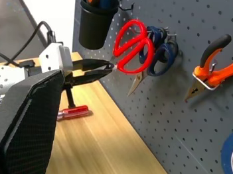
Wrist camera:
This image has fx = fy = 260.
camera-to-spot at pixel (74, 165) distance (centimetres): 56
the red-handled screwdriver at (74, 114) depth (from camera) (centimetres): 66
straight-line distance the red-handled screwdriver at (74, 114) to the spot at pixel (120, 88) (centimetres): 14
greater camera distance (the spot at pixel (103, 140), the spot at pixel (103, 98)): spot at pixel (103, 98)
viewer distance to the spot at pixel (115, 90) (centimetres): 74
